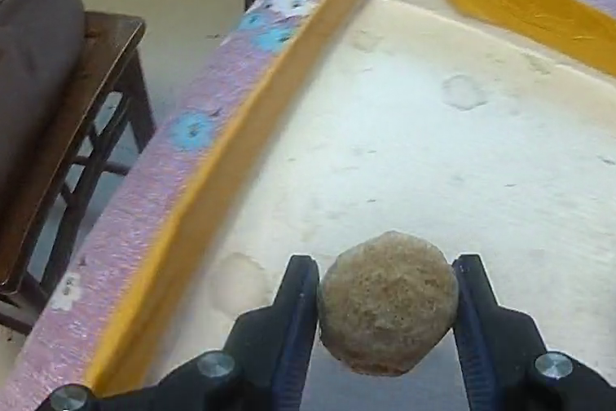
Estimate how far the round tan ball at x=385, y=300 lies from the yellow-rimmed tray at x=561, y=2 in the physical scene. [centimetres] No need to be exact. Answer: about 22 centimetres
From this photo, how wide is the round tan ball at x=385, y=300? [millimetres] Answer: about 33 millimetres
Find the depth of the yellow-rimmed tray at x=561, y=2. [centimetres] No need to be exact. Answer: about 26 centimetres
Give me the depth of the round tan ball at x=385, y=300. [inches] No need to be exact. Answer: about 4 inches
